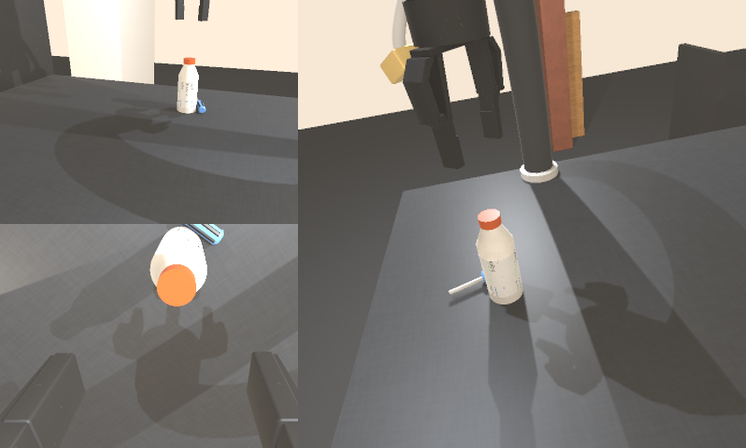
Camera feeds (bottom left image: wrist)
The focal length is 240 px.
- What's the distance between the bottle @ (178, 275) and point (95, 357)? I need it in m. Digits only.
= 0.271
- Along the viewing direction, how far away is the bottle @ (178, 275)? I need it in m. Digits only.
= 0.175
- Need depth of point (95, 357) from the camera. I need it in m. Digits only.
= 0.413
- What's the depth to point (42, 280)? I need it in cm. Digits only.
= 35.3
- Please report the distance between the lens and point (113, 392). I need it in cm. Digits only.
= 45.0
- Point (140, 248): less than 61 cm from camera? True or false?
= true
